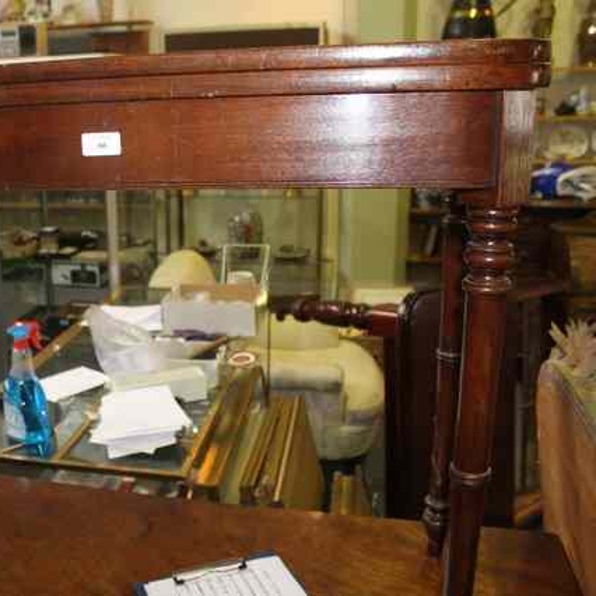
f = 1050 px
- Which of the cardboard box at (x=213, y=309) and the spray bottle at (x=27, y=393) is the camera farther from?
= cardboard box
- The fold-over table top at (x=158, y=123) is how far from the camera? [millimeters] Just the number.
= 1289
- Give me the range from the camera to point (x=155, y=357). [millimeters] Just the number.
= 2249
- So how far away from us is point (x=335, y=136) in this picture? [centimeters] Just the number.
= 125.1
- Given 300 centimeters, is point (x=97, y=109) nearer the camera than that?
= yes
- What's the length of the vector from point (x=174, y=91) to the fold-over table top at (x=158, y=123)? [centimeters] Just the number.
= 4.3
